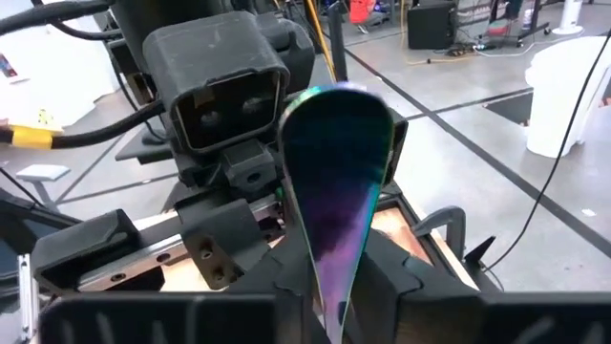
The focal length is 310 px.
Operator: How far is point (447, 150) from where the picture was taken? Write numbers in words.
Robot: Seven feet
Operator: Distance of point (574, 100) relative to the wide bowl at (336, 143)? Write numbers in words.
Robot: Seven feet
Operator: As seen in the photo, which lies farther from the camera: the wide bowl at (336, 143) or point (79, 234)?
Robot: Point (79, 234)
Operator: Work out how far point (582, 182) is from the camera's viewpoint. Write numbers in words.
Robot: Six feet
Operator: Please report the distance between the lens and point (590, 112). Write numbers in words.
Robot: Six feet
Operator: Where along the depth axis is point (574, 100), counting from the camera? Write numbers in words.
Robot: Six feet
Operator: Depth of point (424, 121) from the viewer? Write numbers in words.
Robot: Nine feet
